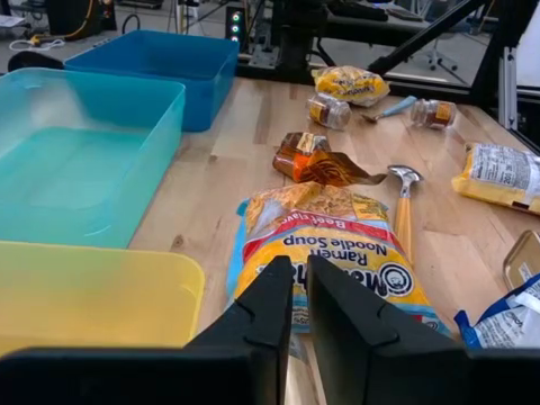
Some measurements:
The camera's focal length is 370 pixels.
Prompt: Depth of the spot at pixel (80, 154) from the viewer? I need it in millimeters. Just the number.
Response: 387

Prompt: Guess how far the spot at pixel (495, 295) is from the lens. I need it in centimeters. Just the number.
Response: 28.0

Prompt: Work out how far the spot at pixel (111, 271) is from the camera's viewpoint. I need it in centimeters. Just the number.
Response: 19.8

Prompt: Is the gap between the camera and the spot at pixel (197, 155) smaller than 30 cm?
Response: no

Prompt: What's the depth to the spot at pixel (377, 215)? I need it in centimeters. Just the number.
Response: 27.2

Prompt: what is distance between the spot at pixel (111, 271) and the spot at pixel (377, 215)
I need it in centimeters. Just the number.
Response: 18.4

